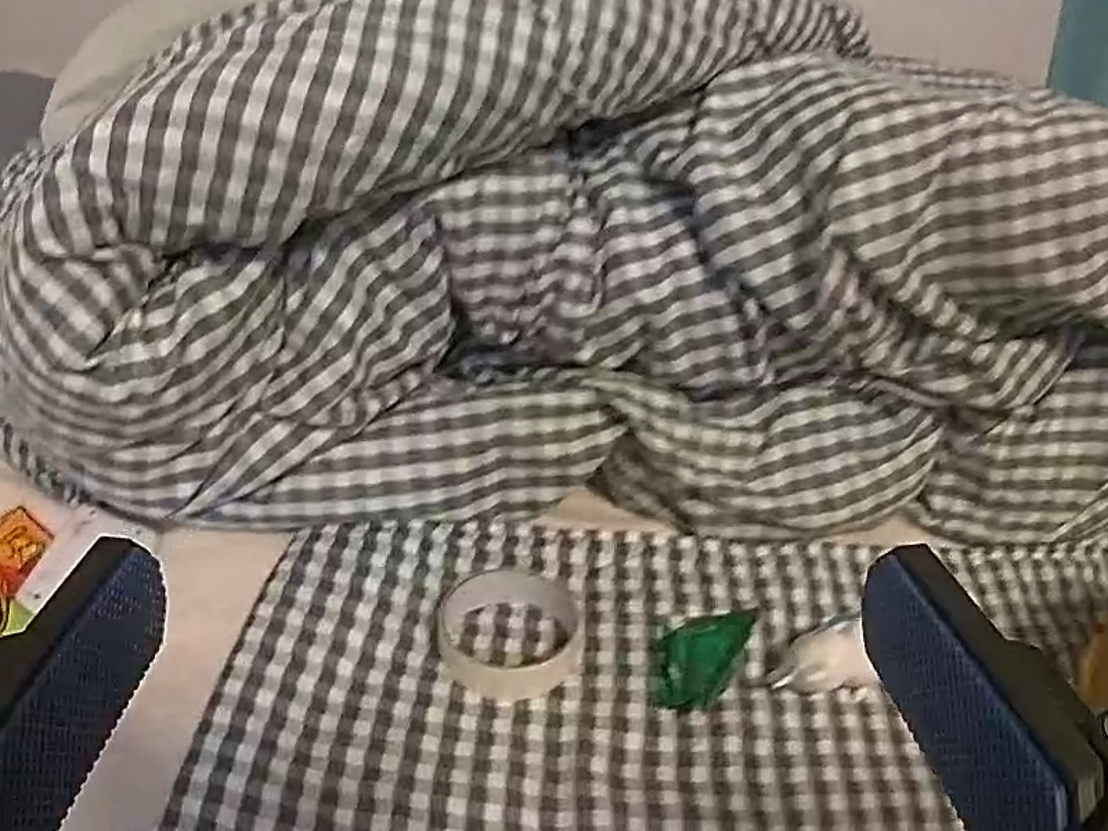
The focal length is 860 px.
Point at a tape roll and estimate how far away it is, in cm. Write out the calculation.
Position in the image: (501, 584)
Edges: (436, 633), (581, 633)
Size in pixels = 581 - 436 = 145 px
True size ≈ 8.8 cm
Distance = focal length * true size / size in pixels = 860 * 8.8 / 145 = 52.2 cm
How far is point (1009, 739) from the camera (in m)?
0.069
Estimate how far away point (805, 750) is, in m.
0.414
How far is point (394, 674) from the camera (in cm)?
45.9
